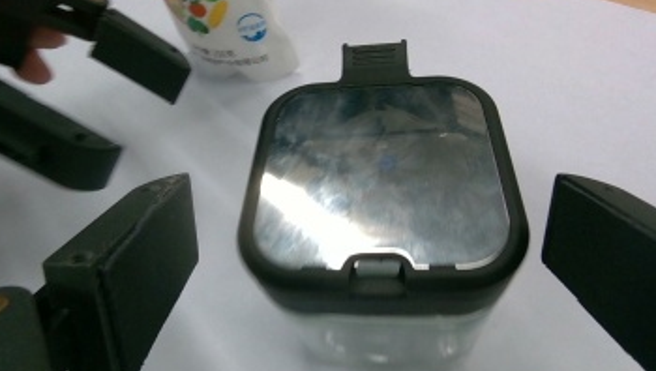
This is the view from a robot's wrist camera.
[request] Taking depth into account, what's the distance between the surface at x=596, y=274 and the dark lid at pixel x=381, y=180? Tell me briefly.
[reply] Looks like 0.054 meters.
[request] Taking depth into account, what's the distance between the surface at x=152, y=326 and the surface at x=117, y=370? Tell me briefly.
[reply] Looks like 0.010 meters.
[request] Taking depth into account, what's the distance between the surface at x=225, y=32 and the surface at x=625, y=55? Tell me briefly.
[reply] Looks like 0.256 meters.
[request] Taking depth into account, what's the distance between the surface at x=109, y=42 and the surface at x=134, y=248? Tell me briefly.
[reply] Looks like 0.141 meters.
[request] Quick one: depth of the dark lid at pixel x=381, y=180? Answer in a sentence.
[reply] It's roughly 0.112 meters from the lens.
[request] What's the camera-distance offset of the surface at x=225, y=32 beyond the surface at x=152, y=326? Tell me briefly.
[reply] About 0.177 meters.
